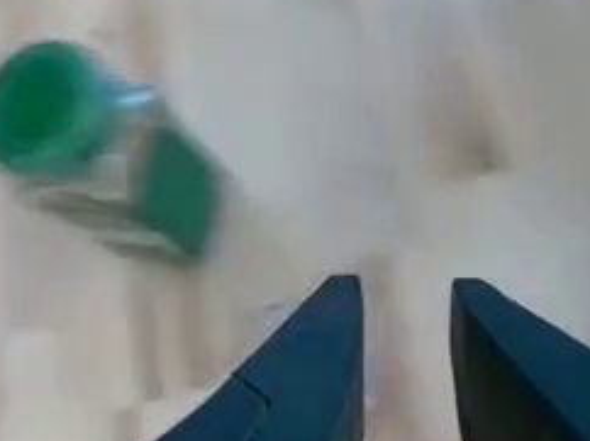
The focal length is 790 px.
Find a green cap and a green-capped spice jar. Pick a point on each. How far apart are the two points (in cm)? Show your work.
Green cap: pixel (42, 110), depth ~ 23.6 cm
Green-capped spice jar: pixel (91, 147), depth ~ 23.3 cm
Gap across the image ~ 1.9 cm
Depth gap = 23.6 - 23.3 = 0.3 cm
Distance = sqrt(gap across the image**2 + depth gap**2) = sqrt(1.9**2 + 0.3**2) = 1.9 cm
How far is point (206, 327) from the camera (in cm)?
31.2
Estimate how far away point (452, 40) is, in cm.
33.7
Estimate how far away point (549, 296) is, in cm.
28.9
